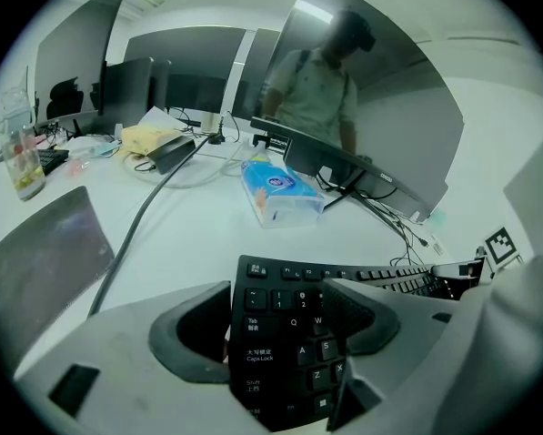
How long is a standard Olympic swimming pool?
50 metres
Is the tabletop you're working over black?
No, it's white.
What depth would a depth sensor at the camera report for the surface at column 378, row 162 in cm? Answer in JSON.
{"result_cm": 22.5}
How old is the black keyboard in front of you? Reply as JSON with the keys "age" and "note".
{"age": null, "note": "The keyboard's age can't be told from the photo."}
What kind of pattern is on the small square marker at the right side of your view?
Black-and-white blocky squares
What's the camera's distance to the blue tissue pack at column 279, row 191 in cm? Answer in JSON.
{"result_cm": 16.2}
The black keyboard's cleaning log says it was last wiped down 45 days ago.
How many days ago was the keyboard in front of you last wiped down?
The keyboard was last wiped down 45 days ago.
Estimate, in the real 3D scene, the distance from the blue tissue pack at column 279, row 191 to the surface at column 378, row 162. (in cm) Answer in JSON.
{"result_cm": 23.3}
Need depth of the surface at column 158, row 259 from the camera. (in cm) Answer in JSON.
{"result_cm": 10.8}
